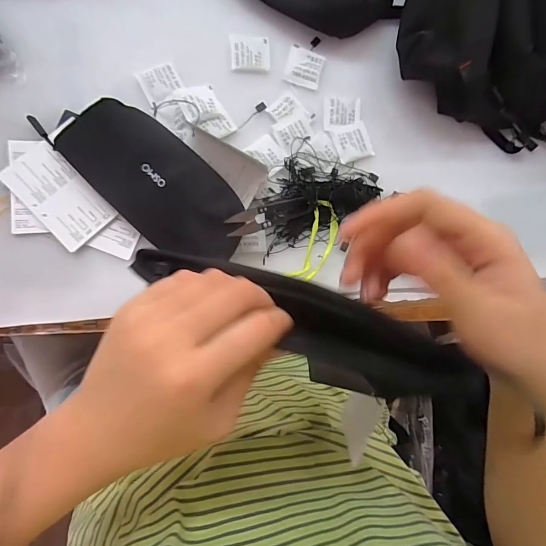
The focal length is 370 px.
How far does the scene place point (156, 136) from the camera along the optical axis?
32.5cm

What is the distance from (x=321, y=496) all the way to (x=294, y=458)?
0.031 m

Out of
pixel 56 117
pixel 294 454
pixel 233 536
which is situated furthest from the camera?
pixel 56 117

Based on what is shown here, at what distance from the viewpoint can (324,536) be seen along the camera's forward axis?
227 millimetres

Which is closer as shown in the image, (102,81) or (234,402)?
(234,402)

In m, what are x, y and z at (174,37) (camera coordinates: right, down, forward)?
(-0.103, -0.246, 0.382)

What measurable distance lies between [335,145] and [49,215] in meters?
0.293

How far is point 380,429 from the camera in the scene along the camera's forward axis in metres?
0.380

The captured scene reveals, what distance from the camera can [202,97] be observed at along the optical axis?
370 mm

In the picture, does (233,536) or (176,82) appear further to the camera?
(176,82)

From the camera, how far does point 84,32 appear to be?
1.215ft

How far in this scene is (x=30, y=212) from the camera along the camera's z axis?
344 millimetres

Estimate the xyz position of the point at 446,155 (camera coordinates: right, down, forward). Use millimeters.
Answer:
(199, -134, 418)

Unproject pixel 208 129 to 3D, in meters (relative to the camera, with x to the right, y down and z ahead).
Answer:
(-0.065, -0.145, 0.368)

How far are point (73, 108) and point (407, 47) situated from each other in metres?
0.339

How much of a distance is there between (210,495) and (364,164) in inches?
13.41

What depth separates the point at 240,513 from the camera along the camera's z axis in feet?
0.829

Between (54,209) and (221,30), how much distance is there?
0.252 m

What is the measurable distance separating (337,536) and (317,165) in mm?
319

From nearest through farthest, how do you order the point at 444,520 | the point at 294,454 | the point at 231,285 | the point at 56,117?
the point at 231,285, the point at 294,454, the point at 444,520, the point at 56,117

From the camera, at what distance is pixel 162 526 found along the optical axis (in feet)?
0.785

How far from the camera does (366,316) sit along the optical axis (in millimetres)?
192
